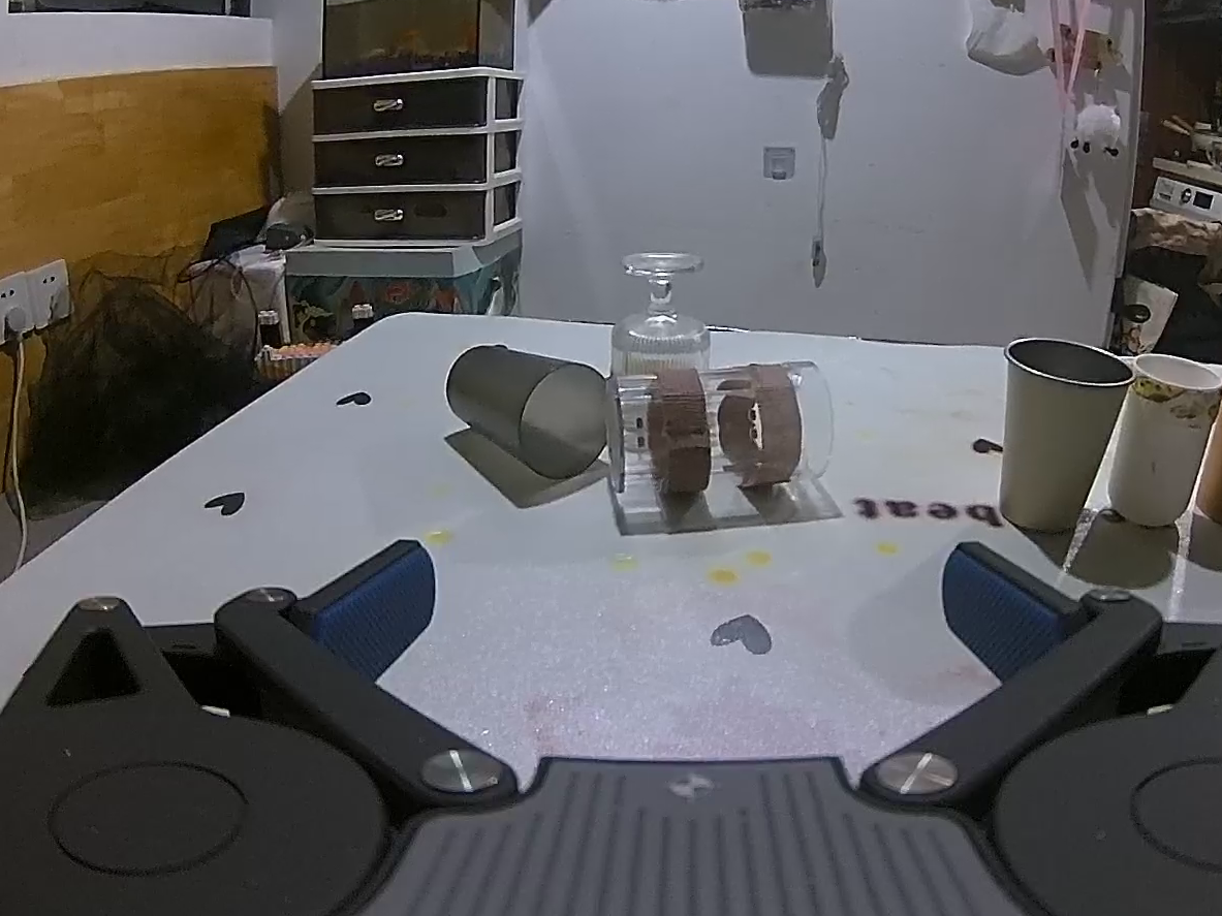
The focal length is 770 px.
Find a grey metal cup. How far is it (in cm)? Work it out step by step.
Pixel: (537, 409)
Opposite edges: (516, 456), (538, 356)
Span in the image = √((538 − 516)² + (456 − 356)²) = 102 px
Physical span ≈ 6.4 cm
Depth = focal length × physical span ÷ span in the image = 770 × 6.4 ÷ 102 = 48.3 cm
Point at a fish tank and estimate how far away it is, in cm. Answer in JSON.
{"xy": [429, 12], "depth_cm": 111.0}
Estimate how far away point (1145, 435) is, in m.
0.408
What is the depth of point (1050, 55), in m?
1.162
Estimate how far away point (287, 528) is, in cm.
40.8
